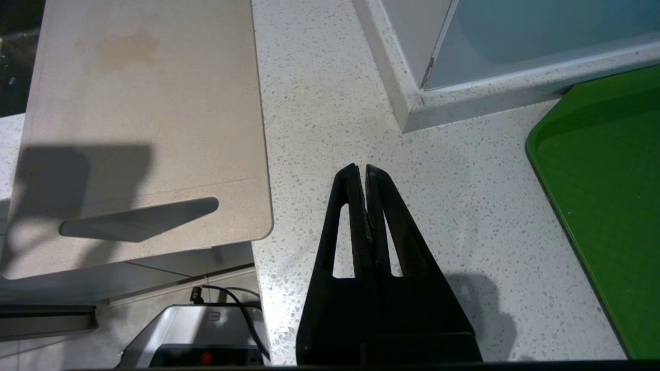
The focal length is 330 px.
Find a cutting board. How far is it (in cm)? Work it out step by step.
Pixel: (145, 129)
Edges: (21, 139), (264, 139)
Apparent size = 264 - 21 = 243 px
Physical size ~ 27.4 cm
Depth = focal length * physical size / apparent size = 330 * 27.4 / 243 = 37.2 cm
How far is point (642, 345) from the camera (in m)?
0.296
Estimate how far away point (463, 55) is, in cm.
29.5
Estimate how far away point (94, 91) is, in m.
0.390
